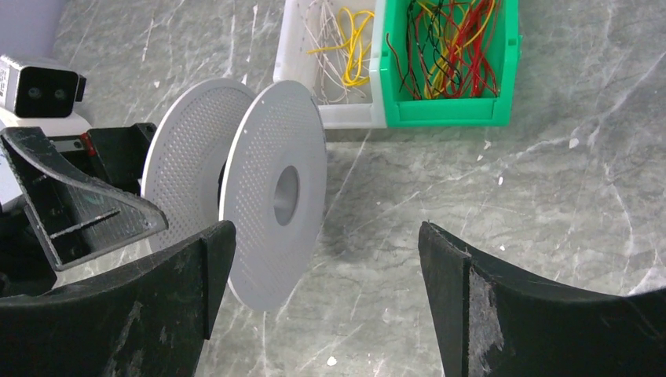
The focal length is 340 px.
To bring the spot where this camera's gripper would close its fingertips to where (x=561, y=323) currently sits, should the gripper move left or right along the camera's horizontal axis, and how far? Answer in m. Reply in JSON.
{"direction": "right", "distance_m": 0.041}

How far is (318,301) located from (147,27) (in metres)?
0.565

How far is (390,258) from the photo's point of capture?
372 mm

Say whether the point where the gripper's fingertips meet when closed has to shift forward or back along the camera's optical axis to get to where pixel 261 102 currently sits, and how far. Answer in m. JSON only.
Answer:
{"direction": "forward", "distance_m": 0.093}

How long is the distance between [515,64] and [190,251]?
299 millimetres

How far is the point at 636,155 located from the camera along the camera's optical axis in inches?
12.20

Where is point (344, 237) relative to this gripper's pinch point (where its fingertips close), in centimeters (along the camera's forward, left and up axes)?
(24.6, -1.2, -4.0)

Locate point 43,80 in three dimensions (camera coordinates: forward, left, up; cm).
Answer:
(25.7, 22.5, 8.1)

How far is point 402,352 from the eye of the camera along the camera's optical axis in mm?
349

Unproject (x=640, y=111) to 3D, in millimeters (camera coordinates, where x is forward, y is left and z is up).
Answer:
(315, -282, 70)

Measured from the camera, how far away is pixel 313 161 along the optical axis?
314mm

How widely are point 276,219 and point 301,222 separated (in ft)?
0.143

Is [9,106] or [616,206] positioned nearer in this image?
[9,106]

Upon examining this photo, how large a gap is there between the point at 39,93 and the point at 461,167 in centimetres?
37.8

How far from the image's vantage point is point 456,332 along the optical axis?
0.330ft

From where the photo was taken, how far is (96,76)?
0.628m

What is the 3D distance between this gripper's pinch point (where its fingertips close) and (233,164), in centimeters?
10.0

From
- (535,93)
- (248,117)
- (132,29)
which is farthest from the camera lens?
(132,29)

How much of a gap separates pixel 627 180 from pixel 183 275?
37.5cm

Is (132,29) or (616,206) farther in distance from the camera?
(132,29)

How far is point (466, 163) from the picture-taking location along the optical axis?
36.2 centimetres

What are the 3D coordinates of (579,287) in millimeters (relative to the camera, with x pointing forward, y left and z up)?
(307, -218, -91)

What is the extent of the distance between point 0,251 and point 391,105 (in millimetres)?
381

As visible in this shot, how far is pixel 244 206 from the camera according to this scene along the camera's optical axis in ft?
0.767

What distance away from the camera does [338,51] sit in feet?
1.420

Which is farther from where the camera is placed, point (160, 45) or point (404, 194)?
point (160, 45)

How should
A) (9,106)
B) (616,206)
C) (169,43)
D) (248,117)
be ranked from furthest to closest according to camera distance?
(169,43)
(616,206)
(9,106)
(248,117)
